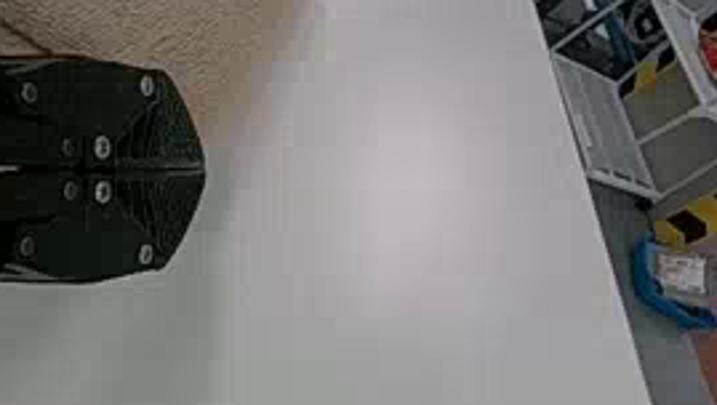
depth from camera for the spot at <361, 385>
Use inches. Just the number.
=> 9.7
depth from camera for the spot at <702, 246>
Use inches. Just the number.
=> 79.4
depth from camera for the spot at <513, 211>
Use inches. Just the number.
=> 13.6
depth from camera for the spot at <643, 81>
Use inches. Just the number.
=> 85.7
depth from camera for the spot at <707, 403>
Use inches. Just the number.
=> 68.3
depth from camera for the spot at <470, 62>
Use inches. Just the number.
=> 15.7
